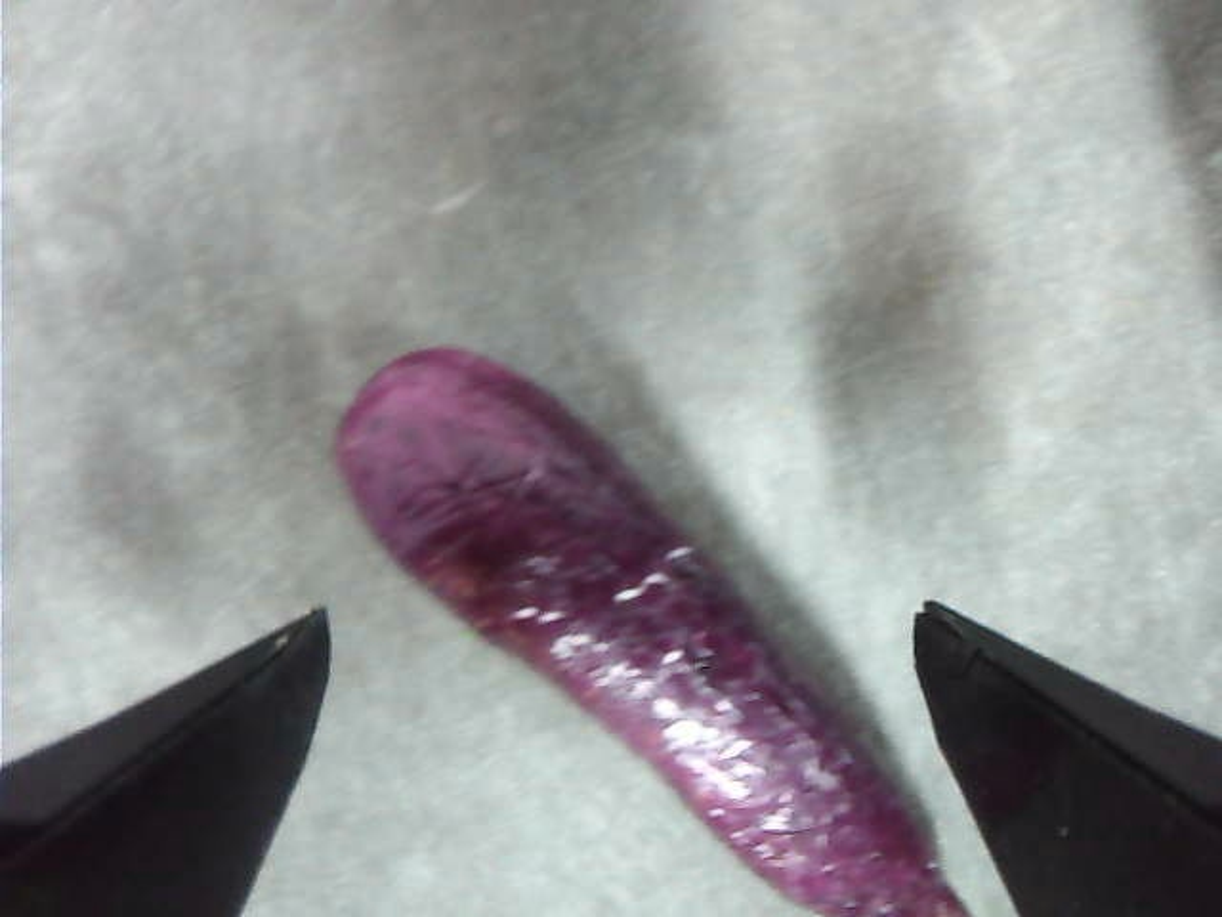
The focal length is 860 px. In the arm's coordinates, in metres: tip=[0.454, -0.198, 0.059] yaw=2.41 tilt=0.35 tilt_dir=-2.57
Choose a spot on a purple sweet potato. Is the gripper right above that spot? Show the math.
Purple sweet potato: pixel (485, 488)
Spot straight below the gripper: (624, 633)
Offset right in the picture ≈ -0.021 m
Offset up in the picture ≈ 0.022 m
Picture right, in the arm's axes = (cos(yaw), sin(yaw)) = (cos(2.41), sin(2.41)) = (-0.744, 0.668)
Picture up, in the arm's axes = (-sin(yaw), cos(yaw)) = (-0.668, -0.744)
Move = offset right × picture right + offset up × picture up = -0.021 × (-0.744, 0.668) + 0.022 × (-0.668, -0.744) = (0.001, -0.030) m
Target = tip + move = (0.454, -0.198) + (0.001, -0.030) = (0.455, -0.228) m
Length of the move = √(0.001² + (-0.030)²) = 0.030 m
Lined up (within 0.02 m)? 0.030 ≥ 0.02, so no
